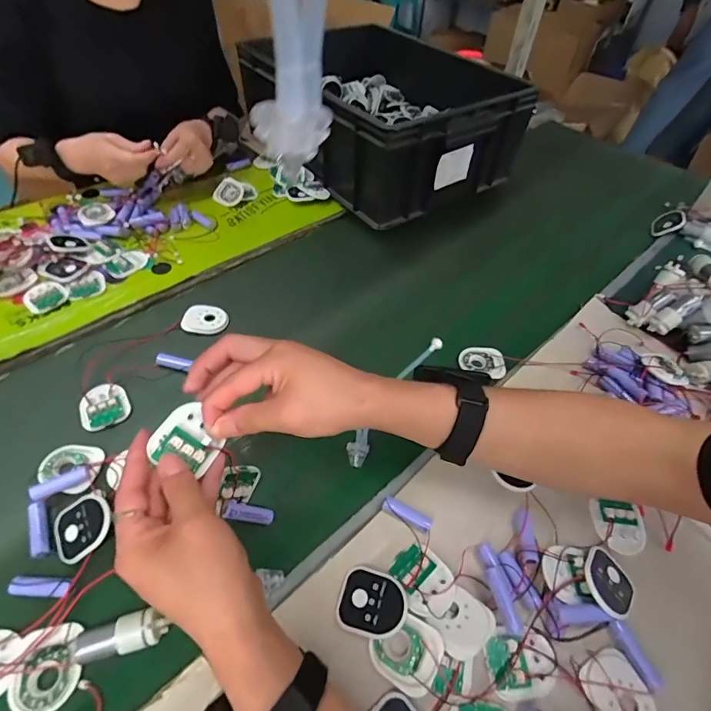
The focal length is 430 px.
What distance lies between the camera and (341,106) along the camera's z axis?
0.647 metres

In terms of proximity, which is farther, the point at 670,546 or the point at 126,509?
the point at 670,546

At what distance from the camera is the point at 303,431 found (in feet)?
1.059

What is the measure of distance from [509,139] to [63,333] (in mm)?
954

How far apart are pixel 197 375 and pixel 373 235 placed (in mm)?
524

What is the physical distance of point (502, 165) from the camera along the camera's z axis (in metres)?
1.013

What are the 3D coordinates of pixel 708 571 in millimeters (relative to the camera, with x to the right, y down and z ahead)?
(343, 210, 418)

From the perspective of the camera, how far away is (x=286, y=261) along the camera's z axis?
31.72 inches

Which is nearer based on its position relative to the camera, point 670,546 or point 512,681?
point 512,681

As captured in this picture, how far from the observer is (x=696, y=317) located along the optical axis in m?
0.565

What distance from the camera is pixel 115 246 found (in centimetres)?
66.3

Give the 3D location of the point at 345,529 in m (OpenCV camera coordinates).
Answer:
(-0.010, 0.167, 0.413)

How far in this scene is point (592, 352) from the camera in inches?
22.40

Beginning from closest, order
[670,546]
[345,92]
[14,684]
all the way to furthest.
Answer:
[14,684]
[670,546]
[345,92]

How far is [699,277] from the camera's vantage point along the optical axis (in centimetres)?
58.5

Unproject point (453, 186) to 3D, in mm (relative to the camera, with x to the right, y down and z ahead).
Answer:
(179, -309, 785)

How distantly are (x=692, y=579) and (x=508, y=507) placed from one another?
7.40 inches

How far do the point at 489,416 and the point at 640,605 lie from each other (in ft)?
0.860

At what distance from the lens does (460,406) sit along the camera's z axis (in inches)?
13.30

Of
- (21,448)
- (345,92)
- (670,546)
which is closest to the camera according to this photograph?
(670,546)

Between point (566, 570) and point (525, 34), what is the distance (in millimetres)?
879

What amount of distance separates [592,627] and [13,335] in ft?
2.290

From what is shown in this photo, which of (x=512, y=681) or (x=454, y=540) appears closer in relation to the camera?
(x=512, y=681)
